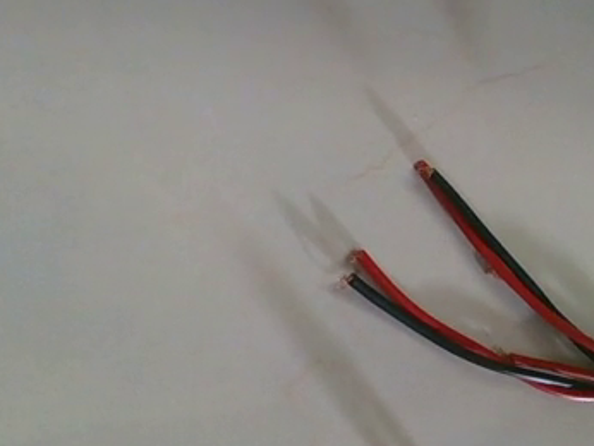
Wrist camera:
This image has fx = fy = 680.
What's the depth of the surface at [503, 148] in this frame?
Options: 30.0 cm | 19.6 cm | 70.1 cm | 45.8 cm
19.6 cm

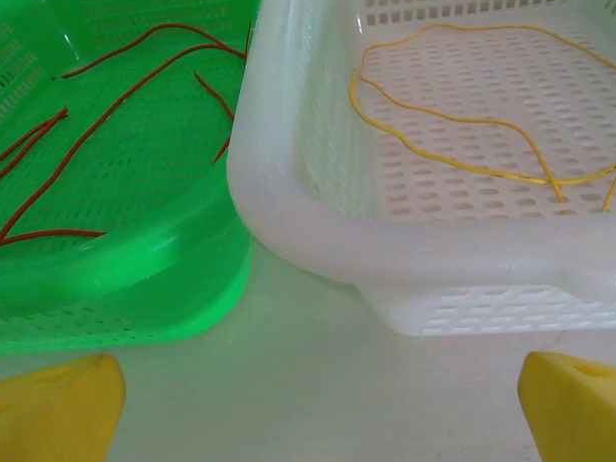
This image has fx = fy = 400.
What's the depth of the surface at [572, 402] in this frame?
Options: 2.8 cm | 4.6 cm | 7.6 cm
7.6 cm

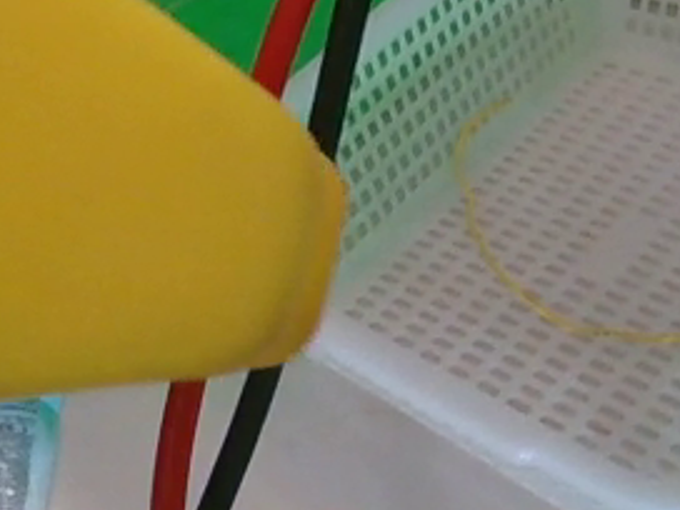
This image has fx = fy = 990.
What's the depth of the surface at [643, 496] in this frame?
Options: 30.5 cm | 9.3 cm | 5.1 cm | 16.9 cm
30.5 cm

